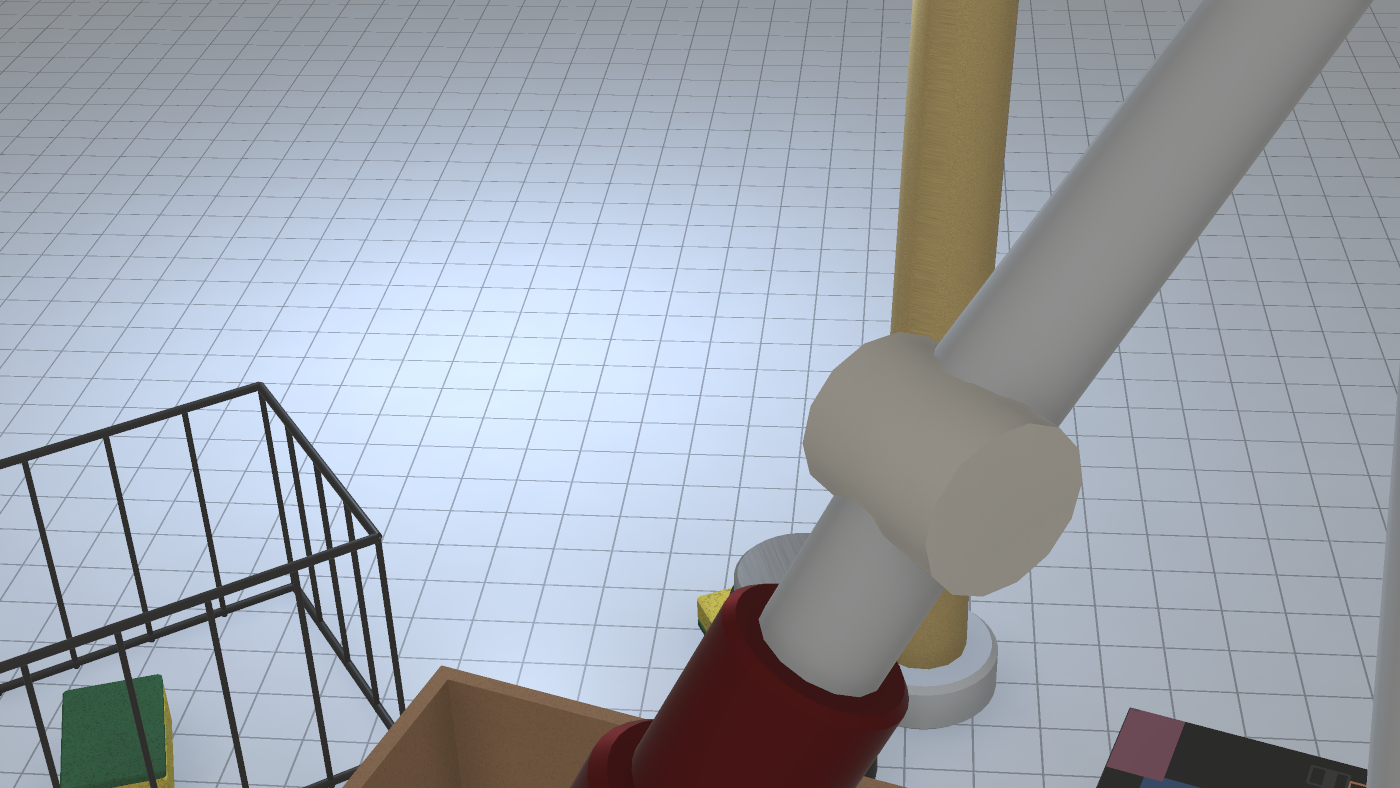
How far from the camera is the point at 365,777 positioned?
1.047 metres

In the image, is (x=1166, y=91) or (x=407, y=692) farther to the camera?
(x=407, y=692)

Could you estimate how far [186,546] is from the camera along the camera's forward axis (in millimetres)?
1431

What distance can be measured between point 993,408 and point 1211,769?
63.9 cm

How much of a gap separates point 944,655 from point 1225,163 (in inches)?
28.14

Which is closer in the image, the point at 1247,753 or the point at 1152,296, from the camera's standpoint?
the point at 1152,296

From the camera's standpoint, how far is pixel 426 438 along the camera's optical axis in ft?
5.058

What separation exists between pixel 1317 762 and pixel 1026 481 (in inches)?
25.53

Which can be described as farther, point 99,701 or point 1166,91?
point 99,701

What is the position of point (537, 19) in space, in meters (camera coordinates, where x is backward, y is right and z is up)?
(-2.278, -0.186, 0.428)

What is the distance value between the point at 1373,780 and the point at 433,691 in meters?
0.496

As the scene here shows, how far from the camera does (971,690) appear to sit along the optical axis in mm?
1232

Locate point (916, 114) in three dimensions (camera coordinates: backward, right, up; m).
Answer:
(-1.089, 0.118, 0.153)

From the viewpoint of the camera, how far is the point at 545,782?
112.4cm

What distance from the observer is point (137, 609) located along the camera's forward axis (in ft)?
4.495

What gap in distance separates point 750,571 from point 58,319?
33.10 inches

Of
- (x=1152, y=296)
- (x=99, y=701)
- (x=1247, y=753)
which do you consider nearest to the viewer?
(x=1152, y=296)

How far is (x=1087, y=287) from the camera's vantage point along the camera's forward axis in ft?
1.777

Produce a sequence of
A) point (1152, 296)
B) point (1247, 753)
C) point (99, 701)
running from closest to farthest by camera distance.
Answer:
1. point (1152, 296)
2. point (1247, 753)
3. point (99, 701)

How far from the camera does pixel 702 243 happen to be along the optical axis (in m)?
1.801

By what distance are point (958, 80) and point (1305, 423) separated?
59.0cm

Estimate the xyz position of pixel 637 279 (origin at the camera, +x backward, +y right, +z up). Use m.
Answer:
(-1.748, -0.055, 0.100)

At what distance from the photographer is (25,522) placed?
4.798 feet
